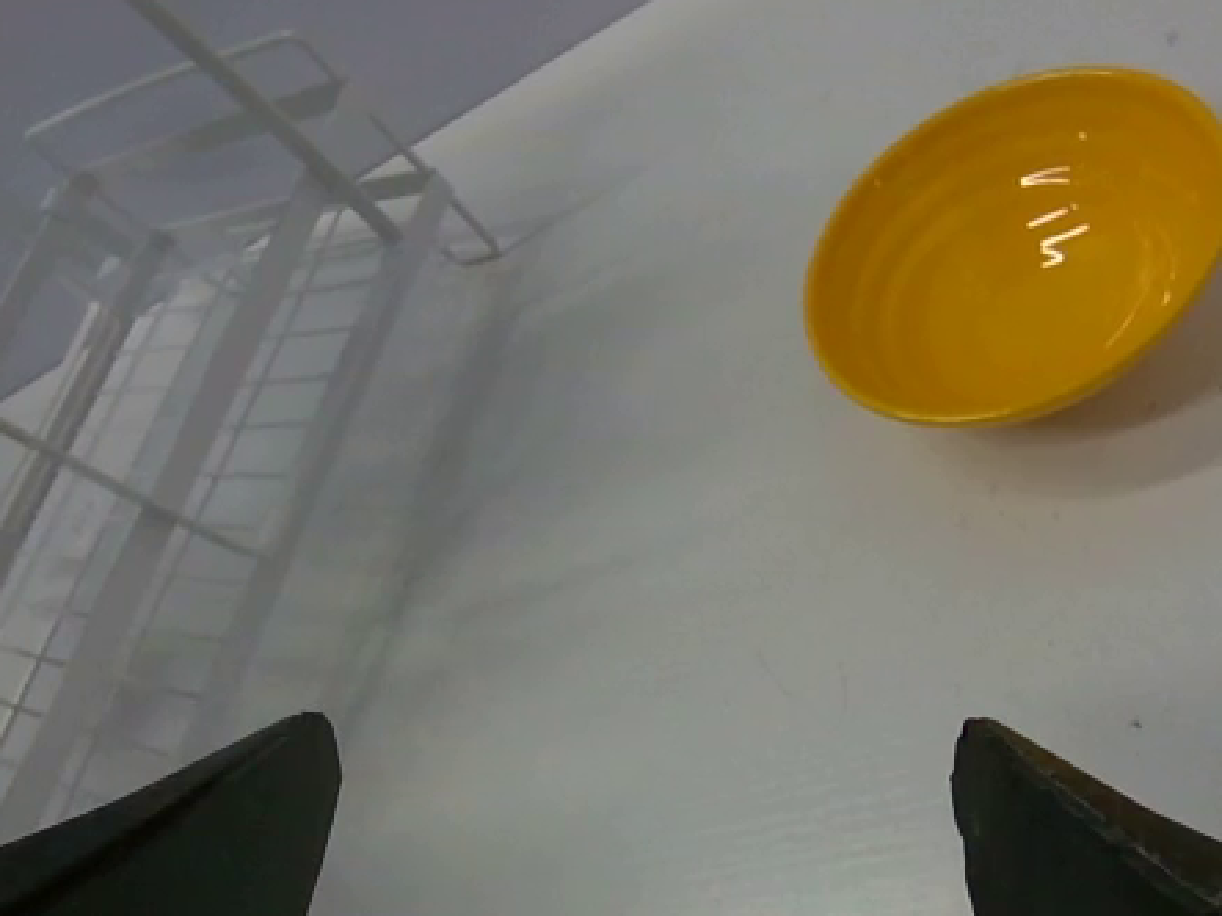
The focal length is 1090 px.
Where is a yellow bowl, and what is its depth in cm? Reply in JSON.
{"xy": [1024, 244], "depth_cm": 35.5}
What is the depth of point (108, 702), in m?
0.568
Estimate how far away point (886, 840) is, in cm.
31.9
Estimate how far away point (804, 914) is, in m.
0.323
